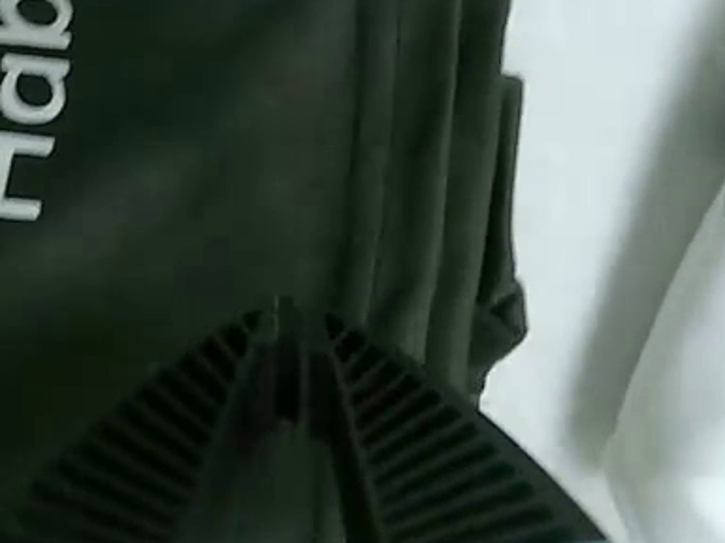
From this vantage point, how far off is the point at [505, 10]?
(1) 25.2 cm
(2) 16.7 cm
2
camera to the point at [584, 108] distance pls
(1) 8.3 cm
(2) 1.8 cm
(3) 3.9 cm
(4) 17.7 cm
4
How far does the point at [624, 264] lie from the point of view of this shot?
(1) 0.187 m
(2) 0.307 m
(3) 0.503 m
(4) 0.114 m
1
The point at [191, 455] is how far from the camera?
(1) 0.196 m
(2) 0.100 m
2
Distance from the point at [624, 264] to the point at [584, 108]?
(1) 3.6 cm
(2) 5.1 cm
1
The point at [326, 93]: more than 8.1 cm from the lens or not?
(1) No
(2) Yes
2
